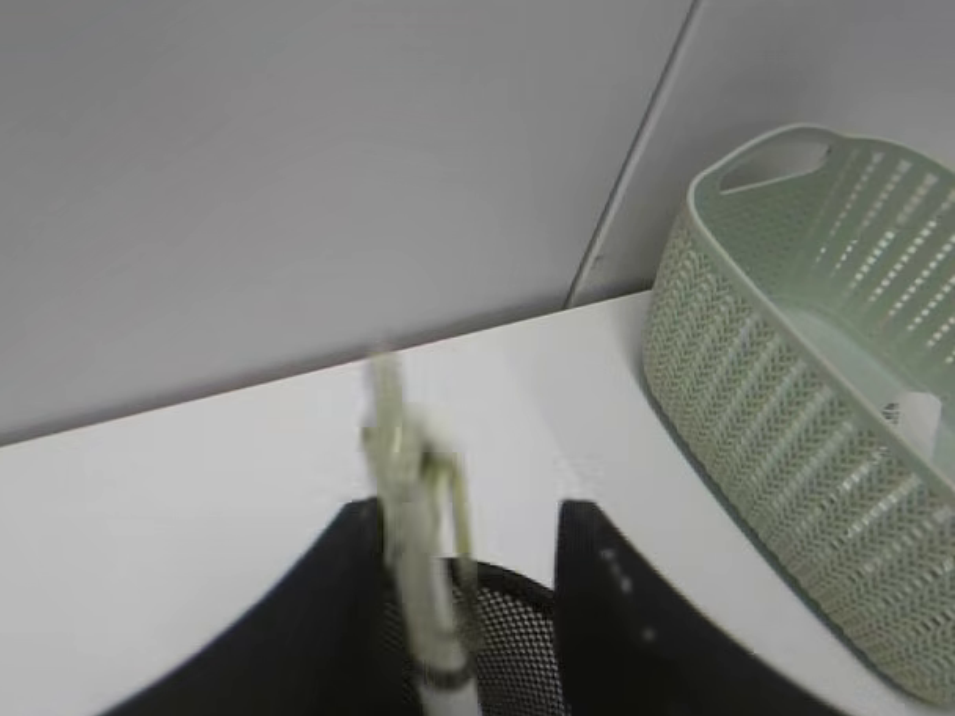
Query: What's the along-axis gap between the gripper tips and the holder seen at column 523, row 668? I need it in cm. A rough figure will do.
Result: 3 centimeters
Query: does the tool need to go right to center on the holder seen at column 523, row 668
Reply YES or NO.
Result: YES
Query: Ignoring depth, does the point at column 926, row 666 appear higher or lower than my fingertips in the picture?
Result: lower
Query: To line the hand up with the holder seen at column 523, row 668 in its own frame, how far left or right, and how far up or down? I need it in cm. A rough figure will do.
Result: right 1 centimeter and down 5 centimeters
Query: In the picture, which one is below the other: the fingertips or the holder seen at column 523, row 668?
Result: the holder seen at column 523, row 668
